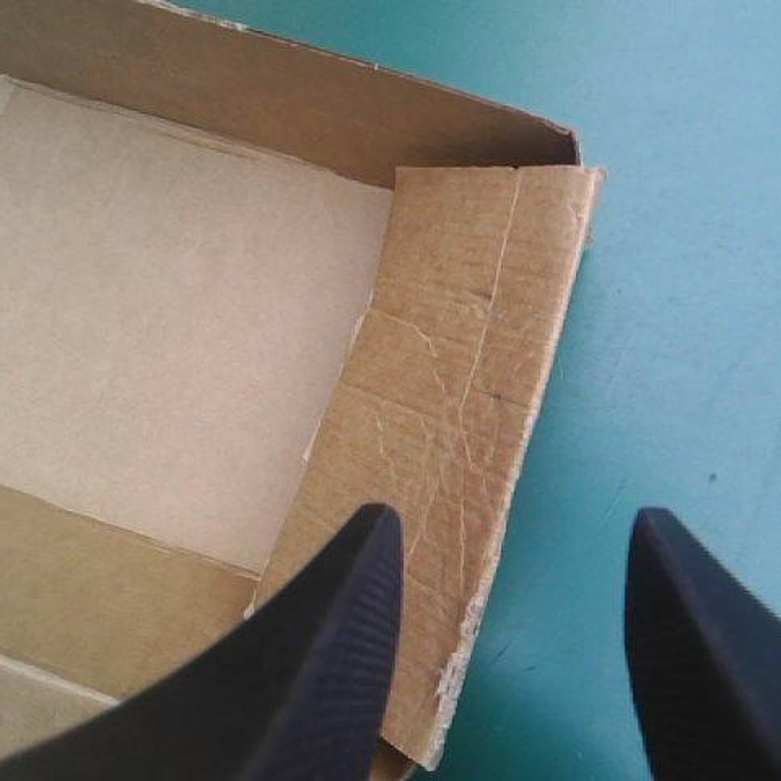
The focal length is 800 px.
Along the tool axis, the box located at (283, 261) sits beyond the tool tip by 0.228m.
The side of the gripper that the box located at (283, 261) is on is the left.
